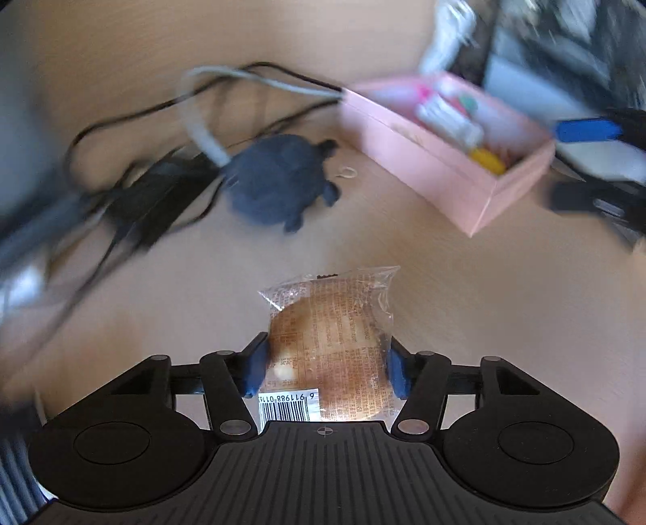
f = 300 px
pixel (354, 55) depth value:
30.6 cm
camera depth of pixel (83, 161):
20.8 cm
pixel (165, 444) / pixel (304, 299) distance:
10.1 cm
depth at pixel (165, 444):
5.1 cm
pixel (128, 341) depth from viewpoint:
17.4 cm
